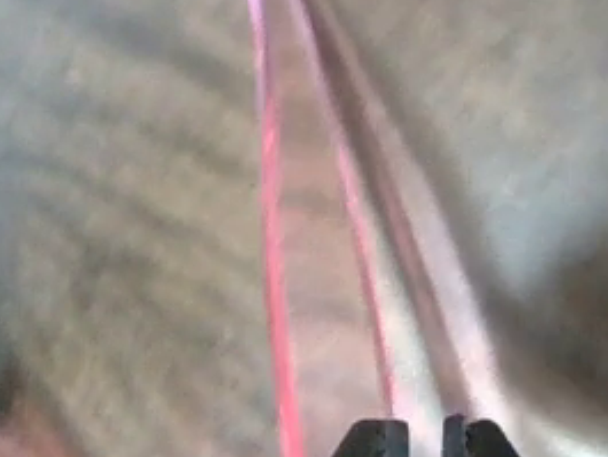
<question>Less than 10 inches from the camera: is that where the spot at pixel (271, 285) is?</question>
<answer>Yes.</answer>
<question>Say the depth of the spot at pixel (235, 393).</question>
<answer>5.4 inches.</answer>
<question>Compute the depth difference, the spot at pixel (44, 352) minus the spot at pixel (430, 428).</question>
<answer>2.1 inches.</answer>
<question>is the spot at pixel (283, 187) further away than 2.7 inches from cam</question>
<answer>Yes.</answer>
